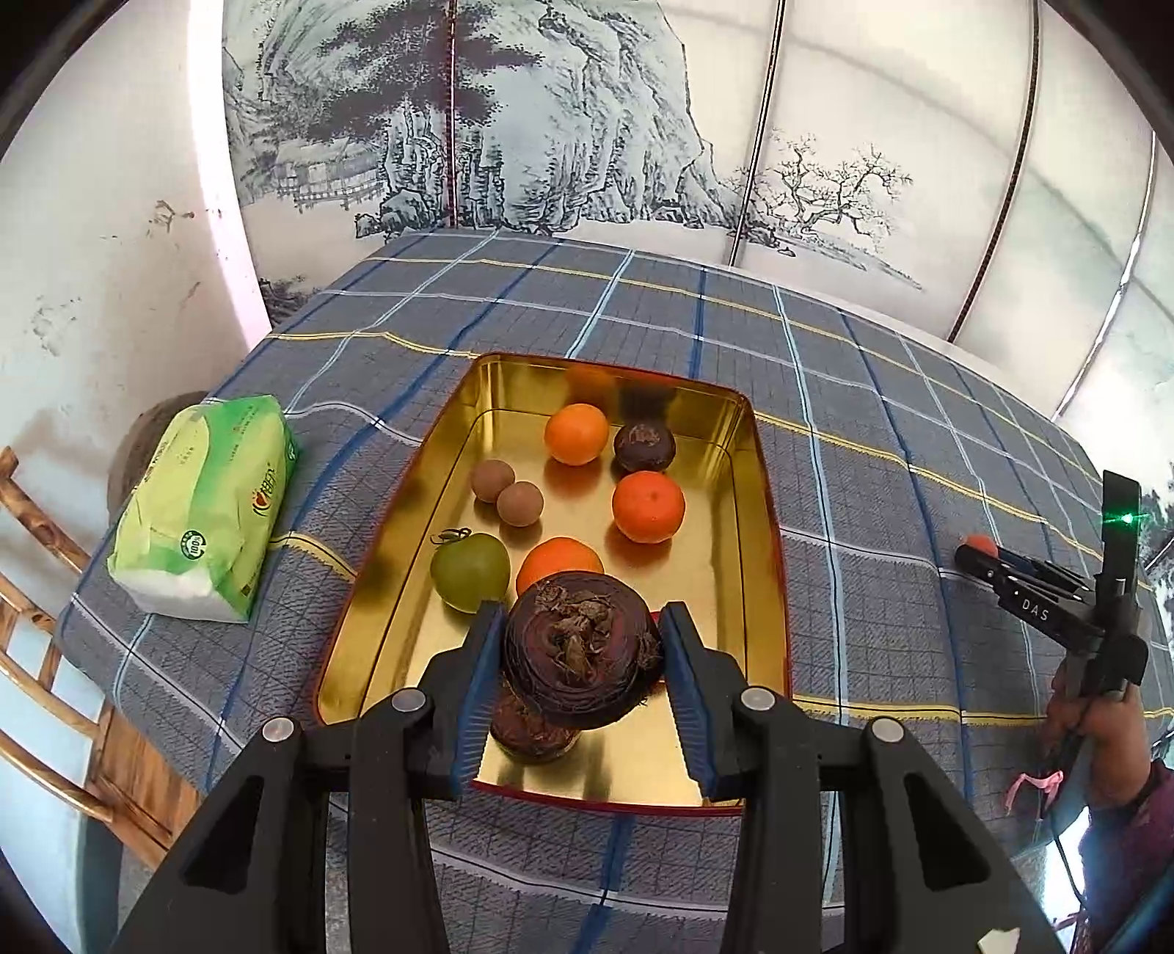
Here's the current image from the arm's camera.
Q1. To slide the small tan round fruit at pixel (519, 505) horizontally in the image until it touches the green plastic tissue pack, which way does the small tan round fruit at pixel (519, 505) move, right or left? Return JSON.
A1. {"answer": "left"}

Q2. If the small tan round fruit at pixel (519, 505) were nudged slightly leftward in the image, would it get farther sideways from the green plastic tissue pack? Return JSON.
A2. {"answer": "no"}

